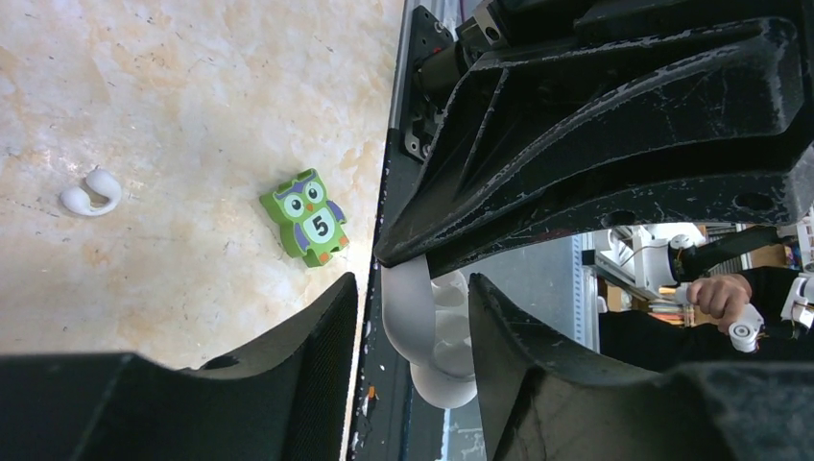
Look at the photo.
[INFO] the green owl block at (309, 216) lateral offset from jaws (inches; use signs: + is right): -3
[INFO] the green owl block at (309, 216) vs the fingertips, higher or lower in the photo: higher
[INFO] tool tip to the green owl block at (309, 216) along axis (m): 0.14
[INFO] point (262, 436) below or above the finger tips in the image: below
